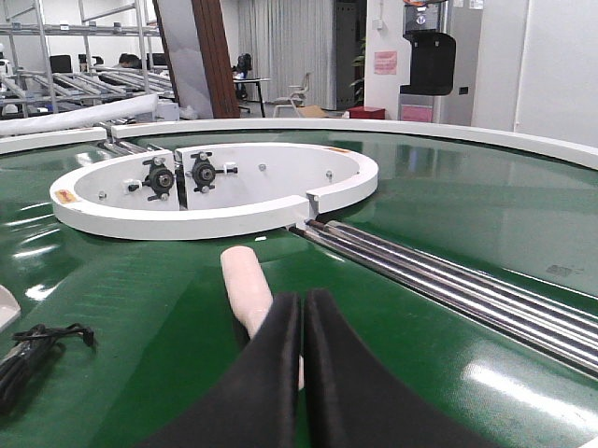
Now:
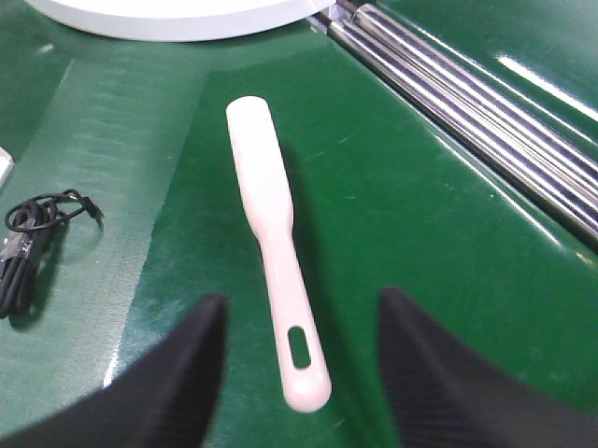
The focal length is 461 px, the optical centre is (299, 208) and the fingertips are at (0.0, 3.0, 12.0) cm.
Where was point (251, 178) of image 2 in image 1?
[238, 286]
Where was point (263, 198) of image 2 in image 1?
[247, 295]
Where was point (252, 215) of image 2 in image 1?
[237, 307]
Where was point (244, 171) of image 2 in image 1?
[232, 284]
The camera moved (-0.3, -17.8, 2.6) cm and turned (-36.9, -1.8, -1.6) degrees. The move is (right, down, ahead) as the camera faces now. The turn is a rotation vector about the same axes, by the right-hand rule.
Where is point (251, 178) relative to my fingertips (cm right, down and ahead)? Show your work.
Match in image 1: (238, 286)
Lens distortion: small
With the camera's turn undone = (238, 286) rotated by (36.9, 1.8, 1.6) degrees = (250, -31)
Disparity in y = -31 − 178 = -209 px
Pixels from centre = -31 − 208 = -239 px
Depth = (focal length × move down − pixels from centre × move ahead) / disparity = (461 × (-17.8) − (-239) × 2.6) / (-209) = (-8205.8 − (-621.4)) / (-209) = -7584.4 / (-209) = 36.3 cm
Right of the camera = (x − centre x) × depth / focal length = (251 − 299) × 36.3 / 461 = -3.8 cm
Down from the camera = (y − centre y) × depth / focal length = (178 − 208) × 36.3 / 461 = -2.4 cm
Offset = (right, down, depth) − fingertips = (-3.8, -2.4, 36.3) − (0.0, 3.0, 12.0) = (-3.8, -5.4, 24.3) cm
Would closing now pinch that exact spot? no
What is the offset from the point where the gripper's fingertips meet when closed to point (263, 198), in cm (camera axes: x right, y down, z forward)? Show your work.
Match in image 1: (247, 295)
Lens distortion: small
With the camera's turn undone = (247, 295) rotated by (36.9, 1.8, 1.6) degrees = (260, -20)
Disparity in y = -20 − 198 = -218 px
Pixels from centre = -20 − 208 = -228 px
Depth = (focal length × move down − pixels from centre × move ahead) / disparity = (461 × (-17.8) − (-228) × 2.6) / (-218) = (-8205.8 − (-592.8)) / (-218) = -7613 / (-218) = 34.9 cm
Right of the camera = (x − centre x) × depth / focal length = (263 − 299) × 34.9 / 461 = -2.7 cm
Down from the camera = (y − centre y) × depth / focal length = (198 − 208) × 34.9 / 461 = -0.8 cm
Offset = (right, down, depth) − fingertips = (-2.7, -0.8, 34.9) − (0.0, 3.0, 12.0) = (-2.7, -3.8, 22.9) cm
Would closing now pinch that exact spot? no
